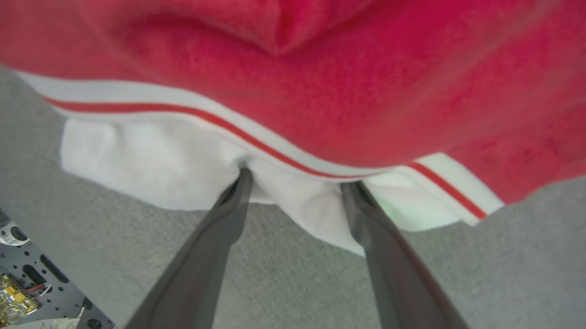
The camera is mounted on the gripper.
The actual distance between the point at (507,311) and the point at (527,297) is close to 0.013 meters.
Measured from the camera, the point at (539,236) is 0.099 meters away.
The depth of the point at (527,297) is 0.113 meters.
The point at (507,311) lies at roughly 0.116 meters from the camera.
